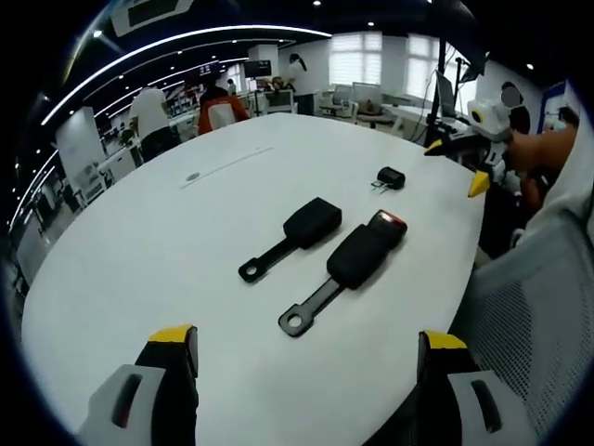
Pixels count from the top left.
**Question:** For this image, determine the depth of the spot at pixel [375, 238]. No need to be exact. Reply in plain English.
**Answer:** From where the picture was taken, the spot at pixel [375, 238] is about 22 centimeters away.

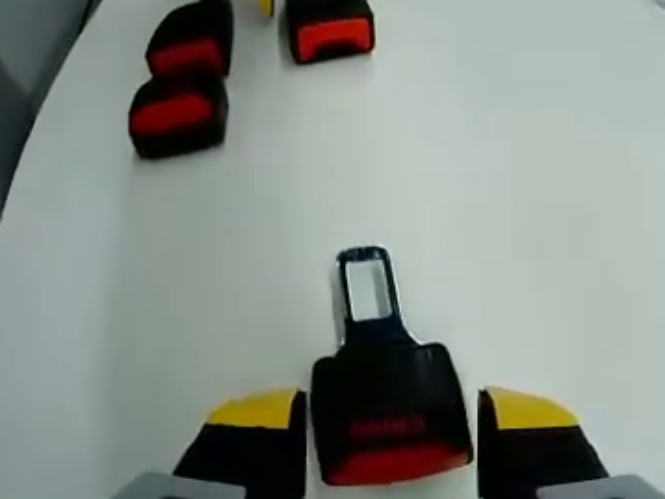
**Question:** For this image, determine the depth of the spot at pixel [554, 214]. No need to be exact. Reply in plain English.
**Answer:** From where the picture was taken, the spot at pixel [554, 214] is about 17 centimeters away.

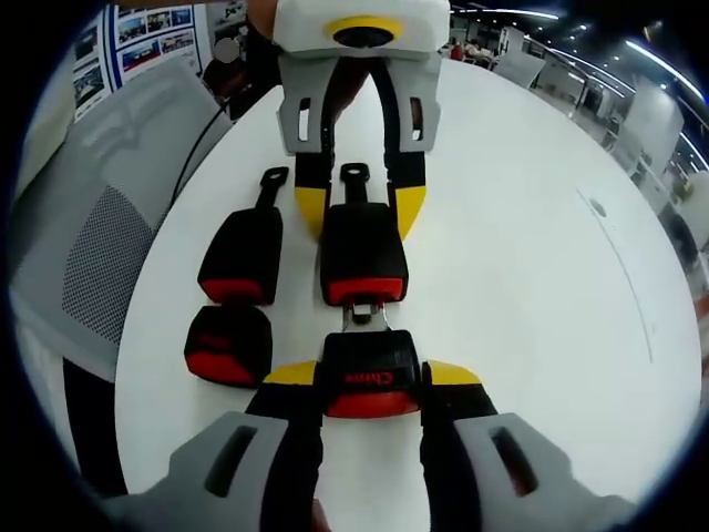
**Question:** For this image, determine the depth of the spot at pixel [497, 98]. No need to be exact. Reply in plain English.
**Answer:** From where the picture was taken, the spot at pixel [497, 98] is about 42 centimeters away.

